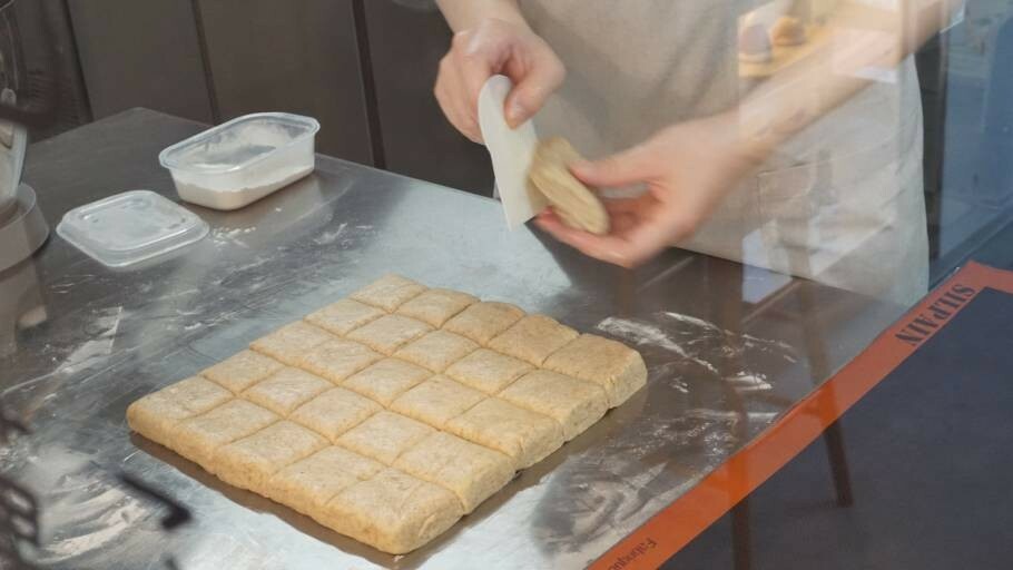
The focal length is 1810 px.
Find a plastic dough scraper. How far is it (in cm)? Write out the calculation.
Position in the image: (509, 154)
Edges: (491, 77), (525, 220)
Apparent size = √((525 − 491)² + (220 − 77)²) = 147 px
Real size ≈ 11.0 cm
Distance from the camera = focal length × real size ÷ apparent size = 1810 × 11.0 ÷ 147 = 135.4 cm
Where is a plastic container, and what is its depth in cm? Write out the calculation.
Position in the image: (242, 159)
Edges: (173, 179), (315, 138)
Apparent size = √((315 − 173)² + (179 − 138)²) = 148 px
Real size ≈ 14.0 cm
Distance from the camera = focal length × real size ÷ apparent size = 1810 × 14.0 ÷ 148 = 171.2 cm
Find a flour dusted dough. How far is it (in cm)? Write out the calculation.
Position in the image: (390, 409)
Edges: (131, 426), (643, 373)
Apparent size = √((643 − 131)² + (426 − 373)²) = 515 px
Real size ≈ 37.0 cm
Distance from the camera = focal length × real size ÷ apparent size = 1810 × 37.0 ÷ 515 = 130.0 cm
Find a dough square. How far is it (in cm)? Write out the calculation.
Position in the image: (393, 511)
Edges: (325, 513), (462, 511)
Apparent size = √((462 − 325)² + (513 − 511)²) = 137 px
Real size ≈ 9.0 cm
Distance from the camera = focal length × real size ÷ apparent size = 1810 × 9.0 ÷ 137 = 118.9 cm
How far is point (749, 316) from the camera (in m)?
1.396
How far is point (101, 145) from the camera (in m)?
1.891
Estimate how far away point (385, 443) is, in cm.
126.0
